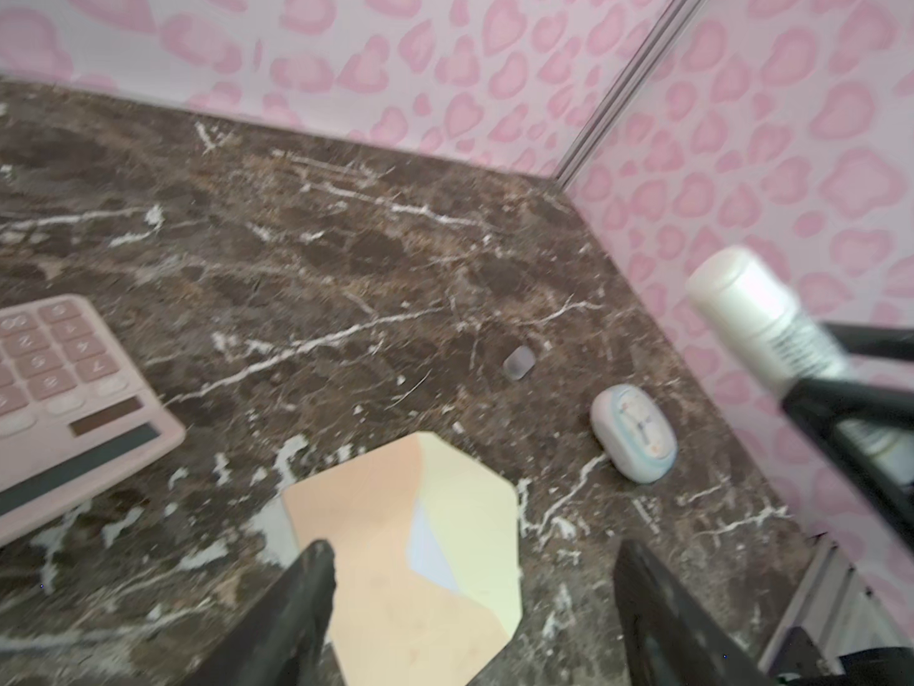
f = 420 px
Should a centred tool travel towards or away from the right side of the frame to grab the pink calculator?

Away from.

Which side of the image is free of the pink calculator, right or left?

Right.

